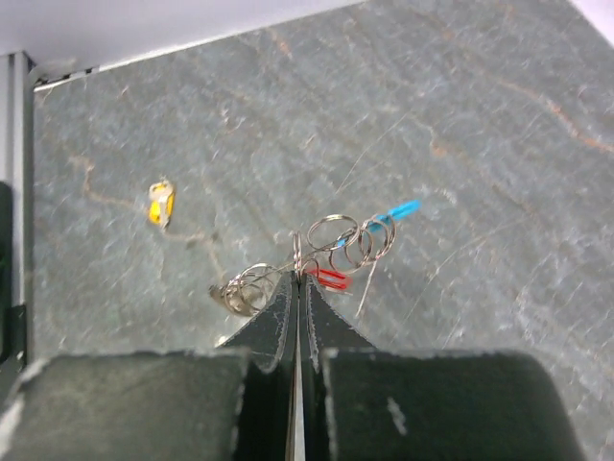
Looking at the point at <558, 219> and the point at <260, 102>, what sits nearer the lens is the point at <558, 219>.
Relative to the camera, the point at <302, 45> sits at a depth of 48cm.
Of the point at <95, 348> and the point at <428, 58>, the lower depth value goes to the point at <95, 348>.
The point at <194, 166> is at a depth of 41cm.
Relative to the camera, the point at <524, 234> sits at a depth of 36cm.
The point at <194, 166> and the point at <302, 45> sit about 22cm from each other.
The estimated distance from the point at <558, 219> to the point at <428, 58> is 24cm.
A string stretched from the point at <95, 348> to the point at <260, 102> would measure 31cm.
